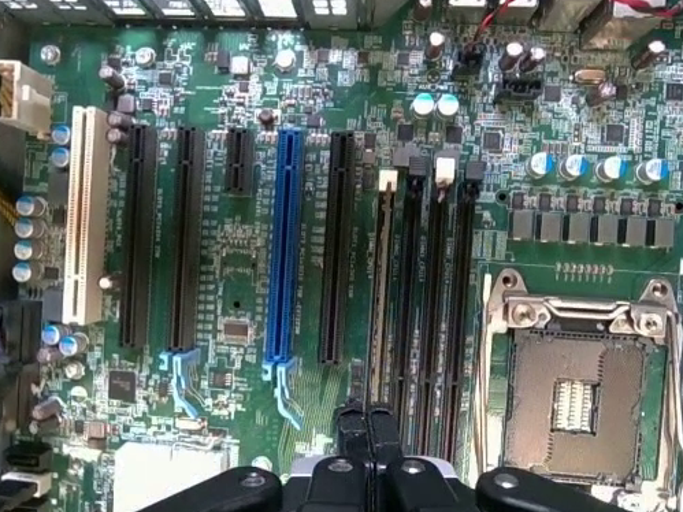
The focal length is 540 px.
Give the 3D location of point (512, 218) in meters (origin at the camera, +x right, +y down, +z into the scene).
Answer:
(0.064, -0.014, 0.206)

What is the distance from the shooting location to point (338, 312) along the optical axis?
20.7 cm

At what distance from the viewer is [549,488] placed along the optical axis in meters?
0.100

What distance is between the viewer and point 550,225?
0.204 metres

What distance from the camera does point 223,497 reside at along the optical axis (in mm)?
93

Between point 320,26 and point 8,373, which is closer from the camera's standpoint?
point 8,373

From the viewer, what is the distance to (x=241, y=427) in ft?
0.711

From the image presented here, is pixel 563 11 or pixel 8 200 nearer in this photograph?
pixel 563 11

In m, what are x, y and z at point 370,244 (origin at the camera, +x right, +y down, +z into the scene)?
(0.011, -0.004, 0.214)

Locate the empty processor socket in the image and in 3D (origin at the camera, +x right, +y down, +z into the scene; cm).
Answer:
(579,408), at (9.2, 5.9, 20.8)

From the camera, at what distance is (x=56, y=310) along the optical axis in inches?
8.54

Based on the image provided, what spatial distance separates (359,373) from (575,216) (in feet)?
0.332

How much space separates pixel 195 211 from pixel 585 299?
15.6 centimetres

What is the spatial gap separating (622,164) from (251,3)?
14.9 cm

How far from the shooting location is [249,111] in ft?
0.714

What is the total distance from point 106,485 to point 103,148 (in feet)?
0.461

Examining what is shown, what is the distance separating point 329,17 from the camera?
206mm

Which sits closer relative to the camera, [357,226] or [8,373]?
[8,373]
